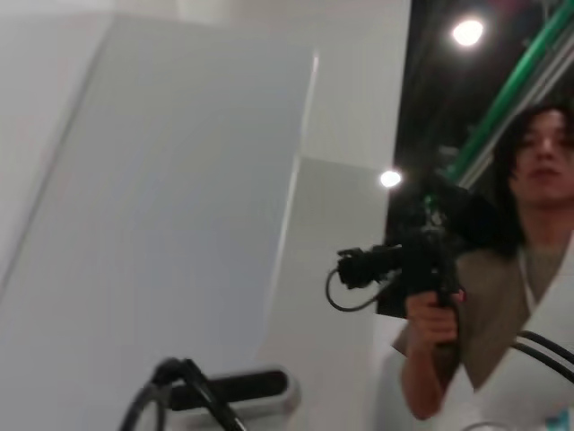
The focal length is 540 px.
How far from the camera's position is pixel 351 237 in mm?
2109

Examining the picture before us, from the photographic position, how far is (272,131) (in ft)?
3.158

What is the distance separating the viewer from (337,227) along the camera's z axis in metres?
2.122

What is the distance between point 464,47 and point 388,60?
1.948m

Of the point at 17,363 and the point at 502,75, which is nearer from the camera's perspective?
the point at 17,363

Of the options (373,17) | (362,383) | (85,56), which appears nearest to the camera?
(85,56)

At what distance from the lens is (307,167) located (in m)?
2.217

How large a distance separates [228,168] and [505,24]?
138.16 inches

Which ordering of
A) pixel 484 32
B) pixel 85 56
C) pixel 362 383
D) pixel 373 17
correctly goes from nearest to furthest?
pixel 85 56
pixel 362 383
pixel 373 17
pixel 484 32

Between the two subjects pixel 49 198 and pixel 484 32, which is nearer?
pixel 49 198

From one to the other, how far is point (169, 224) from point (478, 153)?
371.0 centimetres

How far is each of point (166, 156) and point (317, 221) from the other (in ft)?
4.117

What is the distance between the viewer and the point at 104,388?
0.767 metres

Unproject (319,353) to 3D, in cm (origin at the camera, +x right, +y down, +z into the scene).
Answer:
(13.6, 47.6, 192.5)

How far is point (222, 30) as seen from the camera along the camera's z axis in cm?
105.1

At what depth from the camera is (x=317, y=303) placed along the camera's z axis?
200.1 centimetres

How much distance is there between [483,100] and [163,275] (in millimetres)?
4219

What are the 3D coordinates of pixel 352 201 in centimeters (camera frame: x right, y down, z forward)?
(28.1, -6.5, 216.4)

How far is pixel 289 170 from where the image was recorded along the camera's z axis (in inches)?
36.72

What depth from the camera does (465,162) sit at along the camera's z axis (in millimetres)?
4338

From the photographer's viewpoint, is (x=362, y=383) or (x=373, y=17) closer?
(x=362, y=383)

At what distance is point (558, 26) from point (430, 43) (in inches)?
50.16

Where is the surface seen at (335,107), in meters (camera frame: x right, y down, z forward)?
(0.232, -0.470, 2.320)
